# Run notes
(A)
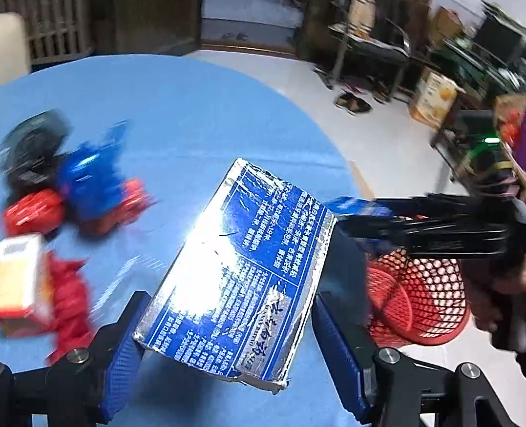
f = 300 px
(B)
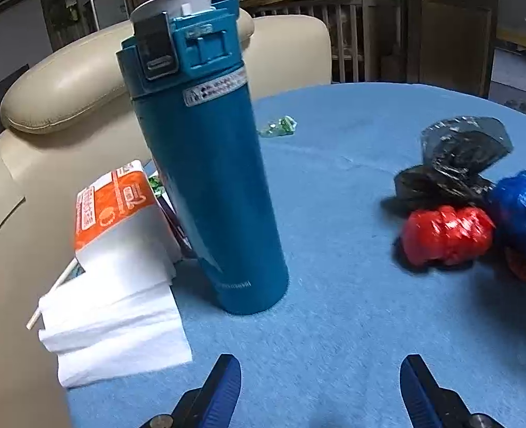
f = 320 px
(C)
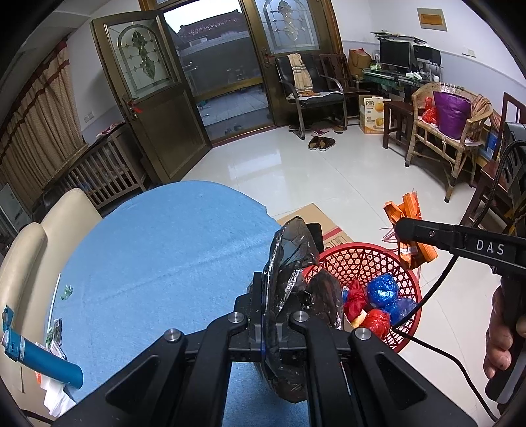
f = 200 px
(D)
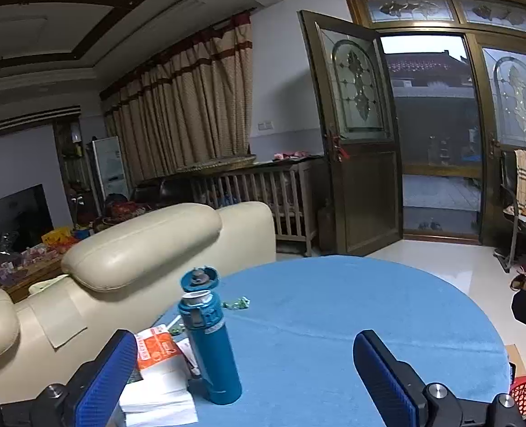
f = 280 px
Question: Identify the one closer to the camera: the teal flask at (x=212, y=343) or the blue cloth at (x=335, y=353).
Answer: the teal flask

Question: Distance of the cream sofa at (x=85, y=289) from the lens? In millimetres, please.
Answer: ~563 mm

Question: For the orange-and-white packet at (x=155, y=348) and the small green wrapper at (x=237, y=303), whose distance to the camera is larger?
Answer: the small green wrapper

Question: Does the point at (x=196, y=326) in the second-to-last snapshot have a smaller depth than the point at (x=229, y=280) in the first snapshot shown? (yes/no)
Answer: no

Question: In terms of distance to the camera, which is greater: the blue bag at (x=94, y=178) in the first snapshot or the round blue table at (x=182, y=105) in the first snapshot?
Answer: the round blue table

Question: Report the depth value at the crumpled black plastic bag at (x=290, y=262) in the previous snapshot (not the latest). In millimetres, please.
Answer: ~110 mm

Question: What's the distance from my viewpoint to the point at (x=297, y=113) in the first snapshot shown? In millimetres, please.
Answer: ~520 mm

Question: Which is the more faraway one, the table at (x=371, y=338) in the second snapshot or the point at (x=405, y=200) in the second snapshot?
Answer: the point at (x=405, y=200) in the second snapshot

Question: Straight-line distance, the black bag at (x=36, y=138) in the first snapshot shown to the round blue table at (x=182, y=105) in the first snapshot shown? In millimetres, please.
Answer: ~274 mm

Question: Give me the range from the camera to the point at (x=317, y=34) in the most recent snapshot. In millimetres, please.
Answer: ~1855 mm

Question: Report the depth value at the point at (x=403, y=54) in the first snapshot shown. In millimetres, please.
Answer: ~1886 mm

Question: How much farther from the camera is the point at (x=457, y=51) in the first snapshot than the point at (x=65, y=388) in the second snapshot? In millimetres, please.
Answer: 1593 mm

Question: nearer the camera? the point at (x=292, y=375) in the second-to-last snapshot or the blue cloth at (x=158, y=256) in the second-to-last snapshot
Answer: the point at (x=292, y=375) in the second-to-last snapshot

